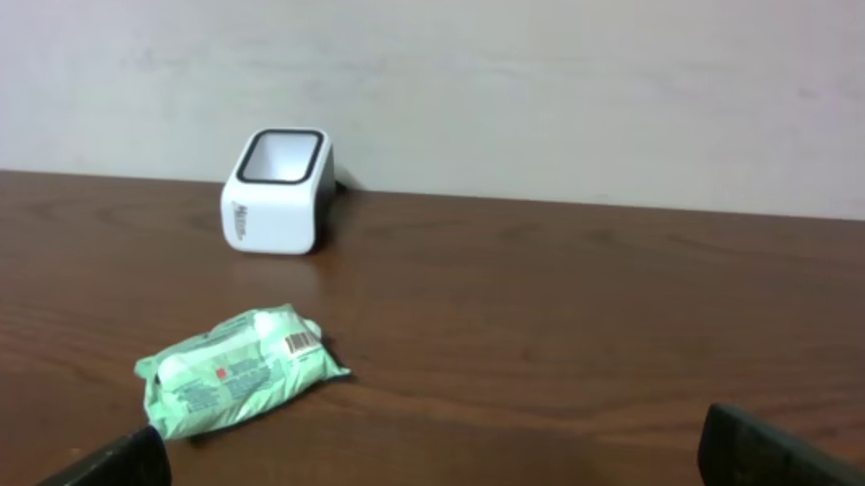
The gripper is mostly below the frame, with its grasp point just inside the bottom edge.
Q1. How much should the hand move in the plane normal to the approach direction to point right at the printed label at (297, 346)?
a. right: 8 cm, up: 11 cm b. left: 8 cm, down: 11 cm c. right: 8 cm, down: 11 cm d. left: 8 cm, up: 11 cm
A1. b. left: 8 cm, down: 11 cm

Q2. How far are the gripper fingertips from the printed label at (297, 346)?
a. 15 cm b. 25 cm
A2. b. 25 cm

